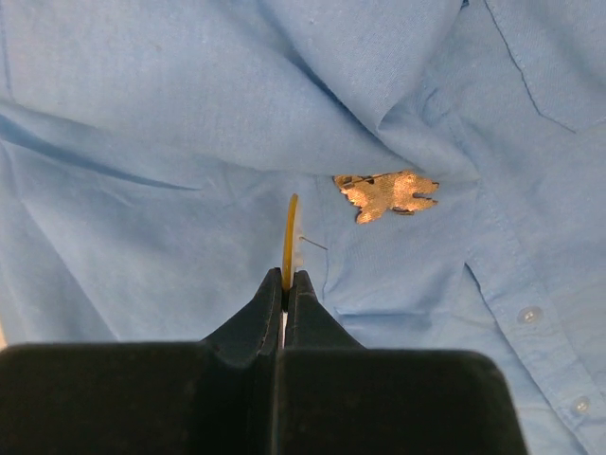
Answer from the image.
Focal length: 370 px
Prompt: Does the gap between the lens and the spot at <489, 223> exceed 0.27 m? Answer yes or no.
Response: No

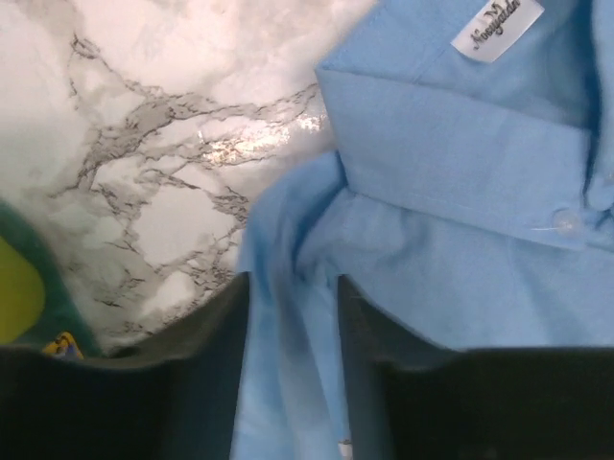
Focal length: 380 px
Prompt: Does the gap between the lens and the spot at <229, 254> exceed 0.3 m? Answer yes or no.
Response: No

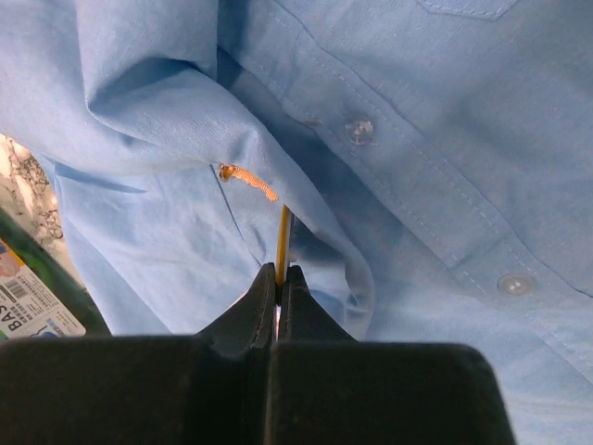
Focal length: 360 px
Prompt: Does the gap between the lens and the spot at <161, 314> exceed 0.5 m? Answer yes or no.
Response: No

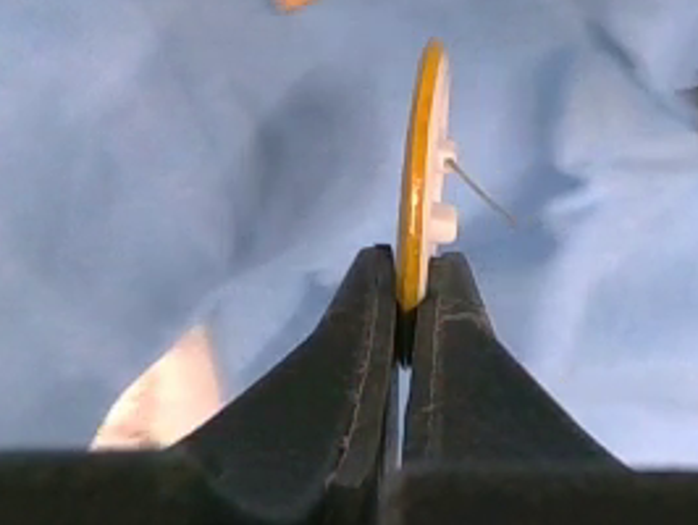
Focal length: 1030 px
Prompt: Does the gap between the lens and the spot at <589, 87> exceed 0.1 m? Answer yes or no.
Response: Yes

